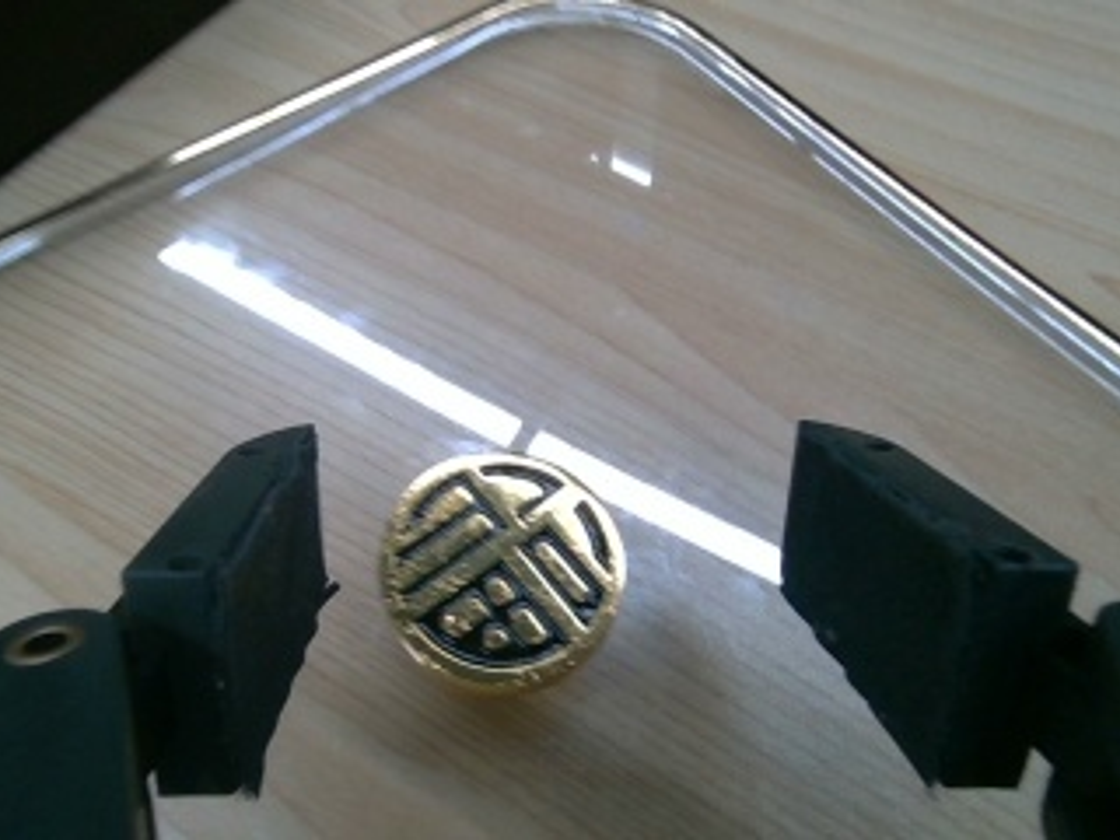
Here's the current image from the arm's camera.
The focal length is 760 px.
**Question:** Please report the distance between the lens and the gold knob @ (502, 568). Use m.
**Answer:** Looks like 0.11m.

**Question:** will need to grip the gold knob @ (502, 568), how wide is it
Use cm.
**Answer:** roughly 3cm

